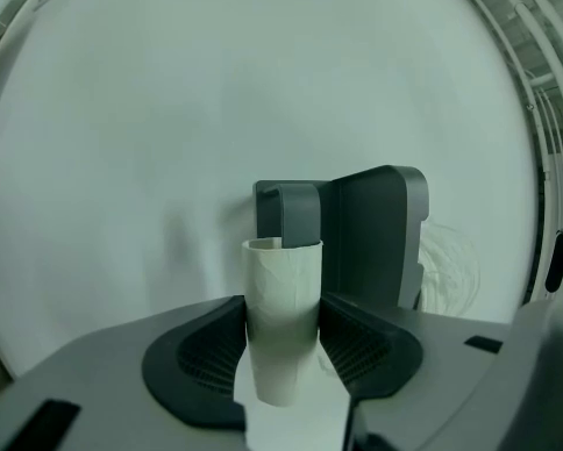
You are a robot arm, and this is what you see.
Q1. Need depth of the spot at pixel column 206, row 227 from the camera.
A1. 14.4 centimeters.

Q2. Need depth of the spot at pixel column 278, row 365 from the camera.
A2. 8.3 centimeters.

Q3. Need depth of the spot at pixel column 230, row 269 from the camera.
A3. 15.3 centimeters.

Q4. Need depth of the spot at pixel column 200, row 112 from the camera.
A4. 13.0 centimeters.

